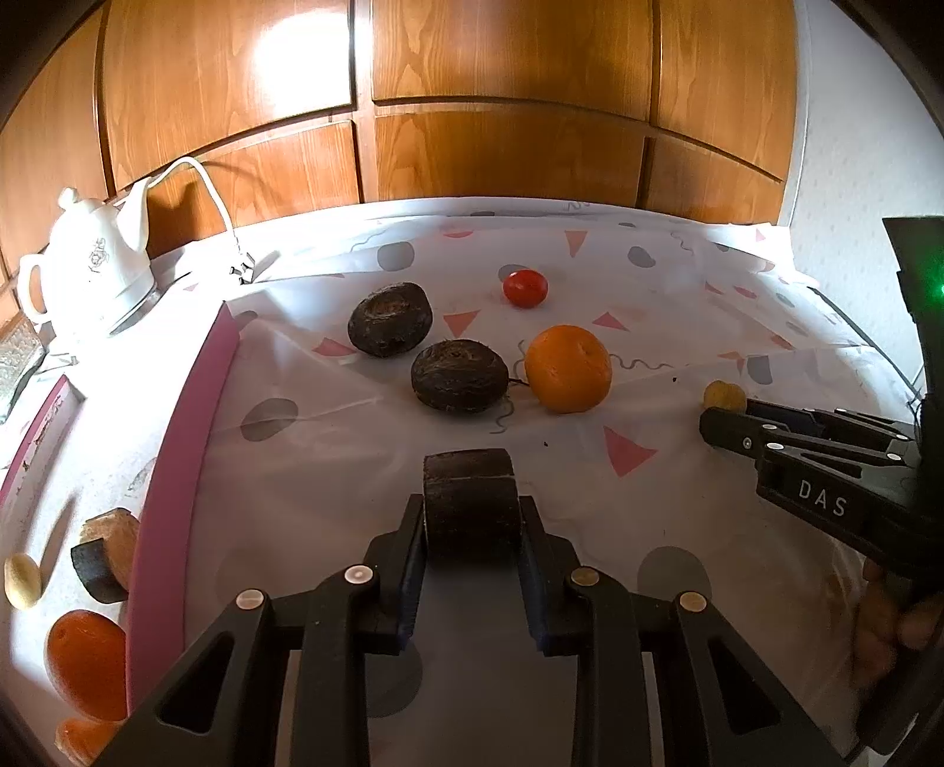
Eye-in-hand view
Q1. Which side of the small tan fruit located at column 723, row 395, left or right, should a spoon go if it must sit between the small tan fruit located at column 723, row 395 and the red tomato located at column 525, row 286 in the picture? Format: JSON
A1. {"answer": "left"}

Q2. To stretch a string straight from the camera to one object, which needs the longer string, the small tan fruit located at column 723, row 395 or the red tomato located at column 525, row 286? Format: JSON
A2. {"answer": "the red tomato"}

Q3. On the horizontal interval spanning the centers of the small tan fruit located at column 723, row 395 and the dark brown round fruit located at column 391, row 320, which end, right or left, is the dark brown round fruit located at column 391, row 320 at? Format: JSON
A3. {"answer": "left"}

